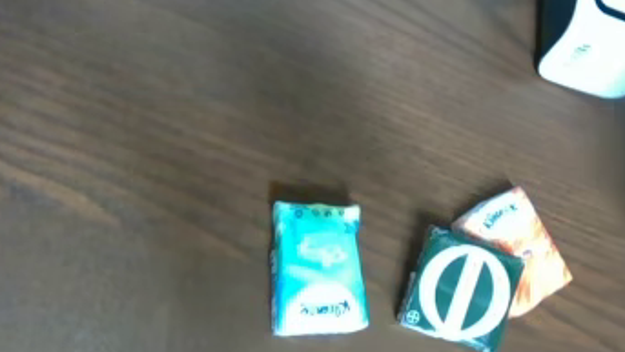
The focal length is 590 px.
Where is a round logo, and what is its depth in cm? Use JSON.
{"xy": [481, 263], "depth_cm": 36.0}
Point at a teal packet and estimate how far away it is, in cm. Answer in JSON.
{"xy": [319, 289], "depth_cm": 33.0}
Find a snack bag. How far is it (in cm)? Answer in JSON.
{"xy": [502, 223], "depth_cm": 38.9}
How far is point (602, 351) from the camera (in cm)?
42.8
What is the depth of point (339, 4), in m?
0.415
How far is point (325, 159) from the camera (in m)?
0.385
